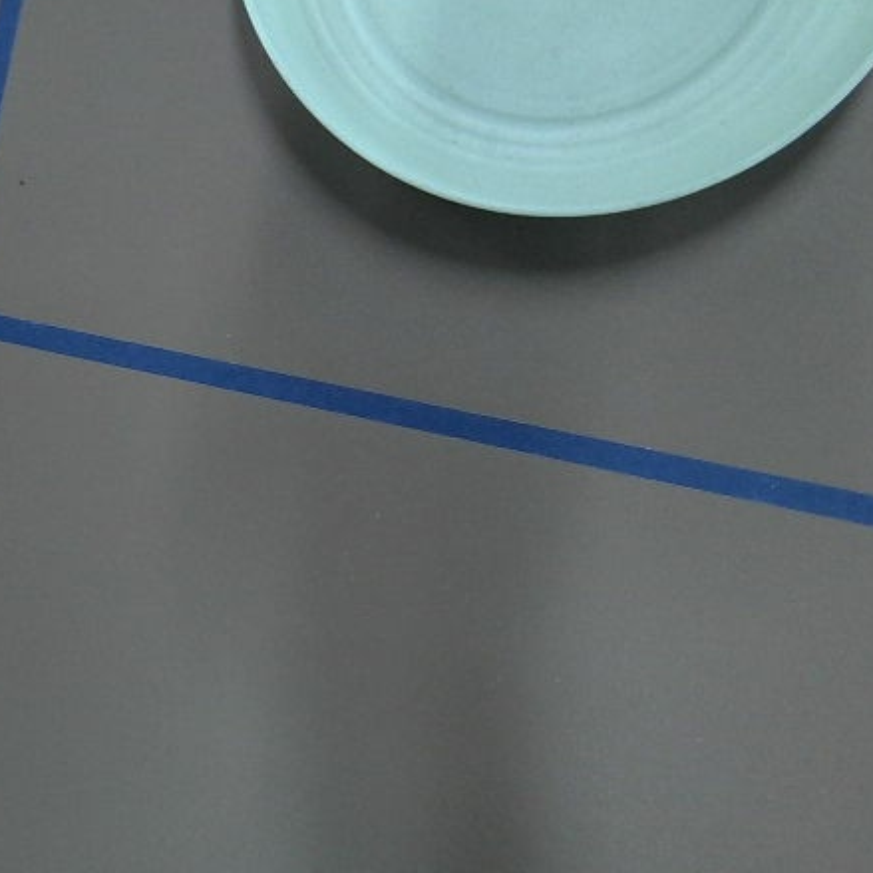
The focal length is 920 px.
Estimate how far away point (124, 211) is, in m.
0.354
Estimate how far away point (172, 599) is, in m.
0.350
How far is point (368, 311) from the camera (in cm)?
33.7
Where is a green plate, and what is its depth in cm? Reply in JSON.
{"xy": [523, 66], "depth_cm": 32.1}
